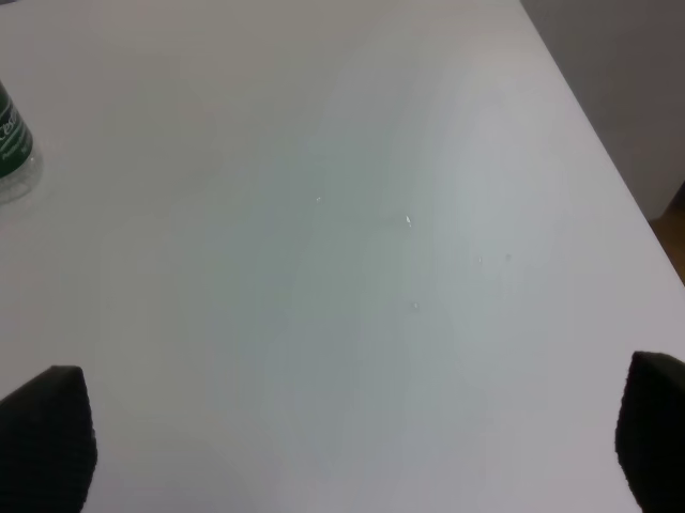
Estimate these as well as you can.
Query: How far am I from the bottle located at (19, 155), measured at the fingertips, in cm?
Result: 41.3 centimetres
